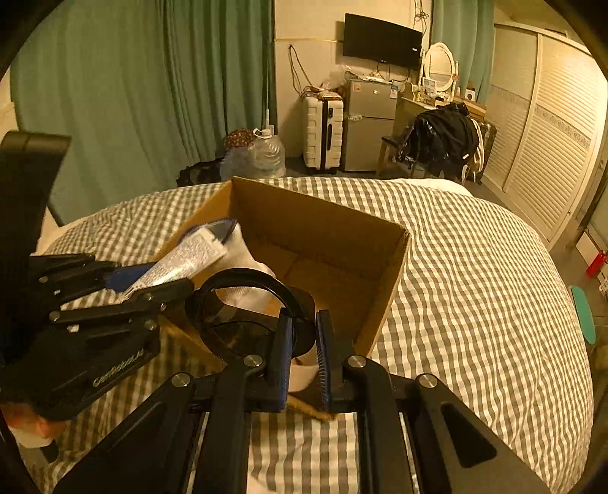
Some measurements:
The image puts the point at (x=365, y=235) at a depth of 25.0 cm.
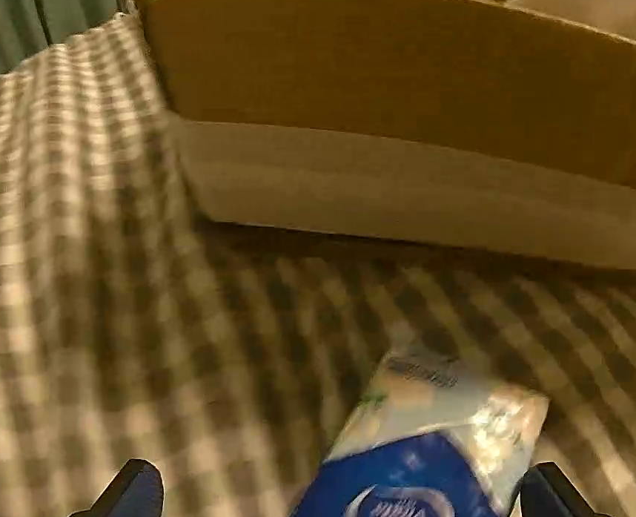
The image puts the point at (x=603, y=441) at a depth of 11.4 cm.
